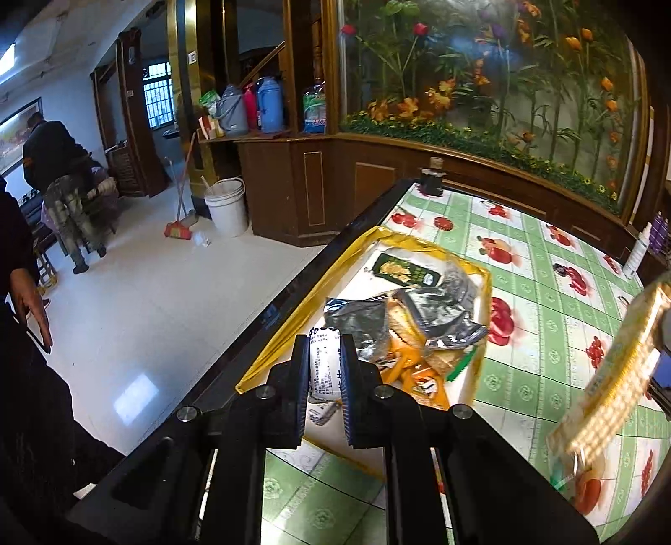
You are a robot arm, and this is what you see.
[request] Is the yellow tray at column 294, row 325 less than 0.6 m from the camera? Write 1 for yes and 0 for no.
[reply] 1
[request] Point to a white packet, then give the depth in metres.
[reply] column 324, row 364, 0.11 m
